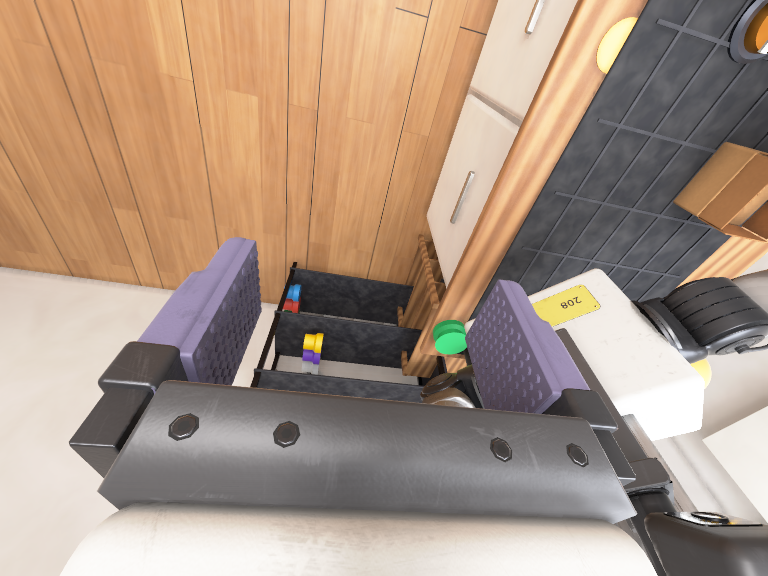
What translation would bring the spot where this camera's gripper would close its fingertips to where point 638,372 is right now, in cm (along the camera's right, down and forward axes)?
(39.1, 12.5, 33.7)

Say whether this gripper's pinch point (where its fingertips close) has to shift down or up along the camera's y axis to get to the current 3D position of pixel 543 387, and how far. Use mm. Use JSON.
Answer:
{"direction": "down", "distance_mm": 26}

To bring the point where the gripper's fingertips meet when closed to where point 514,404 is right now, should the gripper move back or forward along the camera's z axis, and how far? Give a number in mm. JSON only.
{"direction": "back", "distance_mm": 28}

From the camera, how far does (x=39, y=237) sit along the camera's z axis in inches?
69.25

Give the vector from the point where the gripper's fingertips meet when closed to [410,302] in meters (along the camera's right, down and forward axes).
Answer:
(0.160, 0.082, 1.680)

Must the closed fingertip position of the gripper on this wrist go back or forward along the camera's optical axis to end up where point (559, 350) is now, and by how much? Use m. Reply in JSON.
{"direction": "back", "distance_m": 0.032}

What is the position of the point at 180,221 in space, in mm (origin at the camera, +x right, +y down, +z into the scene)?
(-1134, -371, 1715)

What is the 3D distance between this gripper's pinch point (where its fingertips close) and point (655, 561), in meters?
0.409

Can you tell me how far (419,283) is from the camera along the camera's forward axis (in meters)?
1.719

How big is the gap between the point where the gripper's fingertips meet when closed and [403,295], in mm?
1876

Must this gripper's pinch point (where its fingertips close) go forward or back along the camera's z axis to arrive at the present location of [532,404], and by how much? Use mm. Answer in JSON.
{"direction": "back", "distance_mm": 37}

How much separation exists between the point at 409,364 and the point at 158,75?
171.3 centimetres

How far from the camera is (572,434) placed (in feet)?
0.229

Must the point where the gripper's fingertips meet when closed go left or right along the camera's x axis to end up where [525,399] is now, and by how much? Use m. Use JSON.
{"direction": "right", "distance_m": 0.049}

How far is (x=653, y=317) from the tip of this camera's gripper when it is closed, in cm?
56.4

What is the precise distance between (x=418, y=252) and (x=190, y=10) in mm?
1412

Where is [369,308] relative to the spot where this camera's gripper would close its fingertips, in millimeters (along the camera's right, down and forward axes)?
(-94, 135, 1939)

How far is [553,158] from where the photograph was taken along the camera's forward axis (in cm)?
67.8

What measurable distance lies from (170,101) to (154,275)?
1.087m

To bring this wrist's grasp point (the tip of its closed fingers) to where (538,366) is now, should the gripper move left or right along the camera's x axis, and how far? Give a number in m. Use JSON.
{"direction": "right", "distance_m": 0.051}
